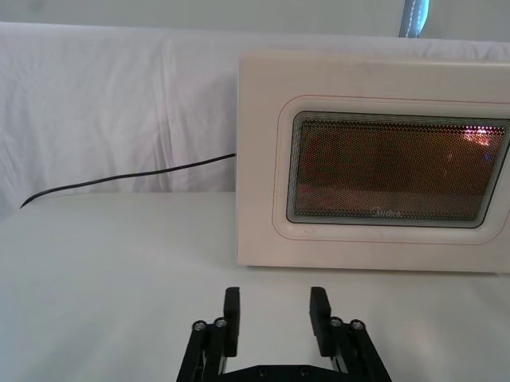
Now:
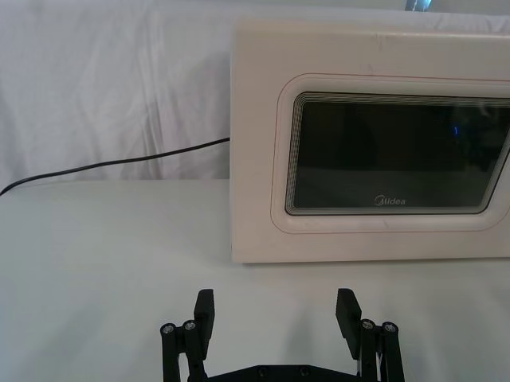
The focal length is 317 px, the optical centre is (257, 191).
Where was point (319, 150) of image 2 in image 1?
[316, 162]
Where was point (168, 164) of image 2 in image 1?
[177, 178]
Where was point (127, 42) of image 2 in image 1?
[142, 66]
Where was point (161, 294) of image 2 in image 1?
[172, 293]
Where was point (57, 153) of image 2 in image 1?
[74, 168]
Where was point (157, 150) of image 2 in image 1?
[167, 165]
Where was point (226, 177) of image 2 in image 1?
[231, 190]
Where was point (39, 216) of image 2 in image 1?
[59, 225]
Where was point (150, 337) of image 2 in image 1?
[163, 330]
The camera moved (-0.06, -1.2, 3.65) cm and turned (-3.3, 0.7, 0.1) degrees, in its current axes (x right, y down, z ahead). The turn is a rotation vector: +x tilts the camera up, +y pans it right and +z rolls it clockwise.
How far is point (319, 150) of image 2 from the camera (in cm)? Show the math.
In image 1: (316, 162)
Lens distortion: small
With the camera's turn undone = (316, 162) rotated by (3.3, -0.7, -0.1) degrees = (312, 143)
Parallax in x = 312 - 319 = -7 px, too small to triangulate
Depth ≈ 29.8 cm
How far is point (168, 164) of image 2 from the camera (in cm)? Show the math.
In image 1: (177, 178)
Lens distortion: small
With the camera's turn undone = (177, 178) rotated by (3.3, -0.7, -0.1) degrees = (172, 160)
Parallax in x = 172 - 168 = 4 px, too small to triangulate
Depth ≈ 64.8 cm
